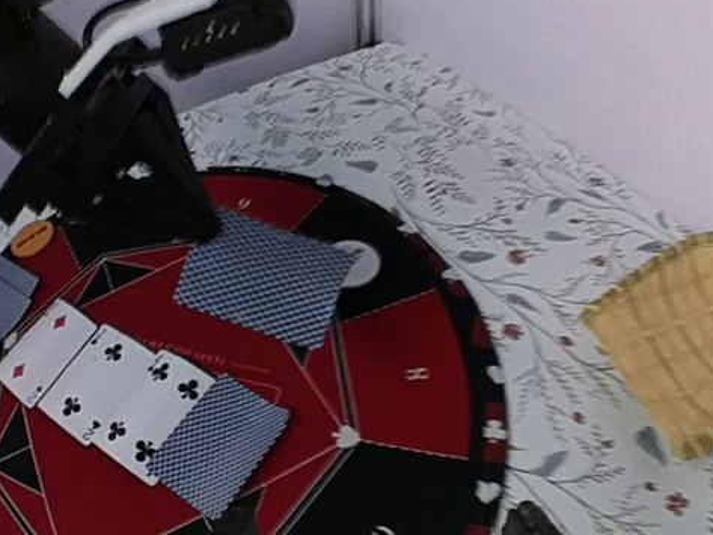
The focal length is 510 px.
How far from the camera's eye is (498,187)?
1.515 feet

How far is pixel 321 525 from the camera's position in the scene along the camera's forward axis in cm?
27.3

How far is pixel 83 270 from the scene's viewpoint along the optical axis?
0.405m

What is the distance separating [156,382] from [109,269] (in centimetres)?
13.2

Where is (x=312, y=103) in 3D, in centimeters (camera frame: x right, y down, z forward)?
(-5.1, -18.7, 56.6)

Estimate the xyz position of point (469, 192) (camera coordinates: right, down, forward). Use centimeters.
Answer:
(10.3, -6.9, 45.9)

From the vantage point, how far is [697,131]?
37.0 centimetres

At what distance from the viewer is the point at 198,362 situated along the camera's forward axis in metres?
0.346

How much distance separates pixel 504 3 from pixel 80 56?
45.7cm

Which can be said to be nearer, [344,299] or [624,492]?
[624,492]

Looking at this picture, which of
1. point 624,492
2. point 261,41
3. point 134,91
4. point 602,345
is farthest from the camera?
point 602,345

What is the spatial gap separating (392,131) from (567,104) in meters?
0.188

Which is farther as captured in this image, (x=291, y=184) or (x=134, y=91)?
(x=291, y=184)

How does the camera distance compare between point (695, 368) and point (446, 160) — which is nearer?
point (695, 368)

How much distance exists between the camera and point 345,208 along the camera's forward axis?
444 mm

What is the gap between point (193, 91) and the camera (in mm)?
619

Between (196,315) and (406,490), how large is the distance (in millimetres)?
198

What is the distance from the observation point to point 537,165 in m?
0.485

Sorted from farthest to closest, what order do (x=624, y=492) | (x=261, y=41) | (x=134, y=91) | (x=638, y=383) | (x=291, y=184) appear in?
(x=291, y=184) > (x=638, y=383) > (x=624, y=492) > (x=134, y=91) > (x=261, y=41)

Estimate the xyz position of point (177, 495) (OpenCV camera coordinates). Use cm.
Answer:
(-11.2, 14.0, 28.4)

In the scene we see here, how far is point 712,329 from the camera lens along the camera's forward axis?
342 mm

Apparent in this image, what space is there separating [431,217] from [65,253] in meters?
0.333

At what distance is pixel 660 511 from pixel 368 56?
606 mm
